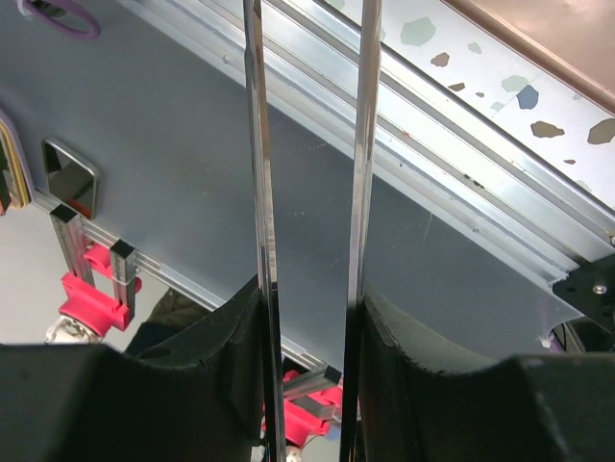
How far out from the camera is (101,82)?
14.13 inches

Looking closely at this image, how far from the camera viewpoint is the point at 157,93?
13.45 inches

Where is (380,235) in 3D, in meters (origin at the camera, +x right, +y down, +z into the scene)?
(0.062, -0.002, 0.364)

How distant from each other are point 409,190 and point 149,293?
3.317ft

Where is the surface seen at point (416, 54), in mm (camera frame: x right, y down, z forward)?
(63, -114, 235)

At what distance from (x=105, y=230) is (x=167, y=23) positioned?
1.417 ft

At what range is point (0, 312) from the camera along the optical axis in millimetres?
1707

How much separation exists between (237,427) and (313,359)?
2.032ft

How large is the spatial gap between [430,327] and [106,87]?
43.3 cm

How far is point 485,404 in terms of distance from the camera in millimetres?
42

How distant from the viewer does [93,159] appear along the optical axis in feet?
1.536

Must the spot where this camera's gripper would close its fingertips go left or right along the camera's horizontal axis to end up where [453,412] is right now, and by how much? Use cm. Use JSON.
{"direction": "right", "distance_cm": 2.0}

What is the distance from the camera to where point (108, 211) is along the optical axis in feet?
1.834

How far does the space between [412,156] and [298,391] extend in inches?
24.70

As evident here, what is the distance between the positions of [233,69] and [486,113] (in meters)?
0.187

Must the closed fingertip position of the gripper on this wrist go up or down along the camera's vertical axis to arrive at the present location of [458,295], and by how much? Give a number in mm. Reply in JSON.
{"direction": "down", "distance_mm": 42}

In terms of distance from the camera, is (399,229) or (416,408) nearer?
(416,408)

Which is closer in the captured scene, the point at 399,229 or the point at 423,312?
the point at 399,229

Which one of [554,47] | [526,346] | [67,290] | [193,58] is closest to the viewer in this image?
[554,47]

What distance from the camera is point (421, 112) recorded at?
0.261m

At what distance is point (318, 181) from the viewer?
344mm

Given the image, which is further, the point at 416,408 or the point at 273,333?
the point at 273,333

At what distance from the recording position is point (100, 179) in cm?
49.8

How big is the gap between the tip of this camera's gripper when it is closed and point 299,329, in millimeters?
472

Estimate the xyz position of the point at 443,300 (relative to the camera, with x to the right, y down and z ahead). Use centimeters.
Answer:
(13.7, 6.8, 40.2)

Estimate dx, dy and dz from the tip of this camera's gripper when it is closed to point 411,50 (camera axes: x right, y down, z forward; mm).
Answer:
(62, -134, 85)

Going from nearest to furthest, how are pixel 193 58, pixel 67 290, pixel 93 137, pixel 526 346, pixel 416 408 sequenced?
1. pixel 416 408
2. pixel 193 58
3. pixel 526 346
4. pixel 93 137
5. pixel 67 290
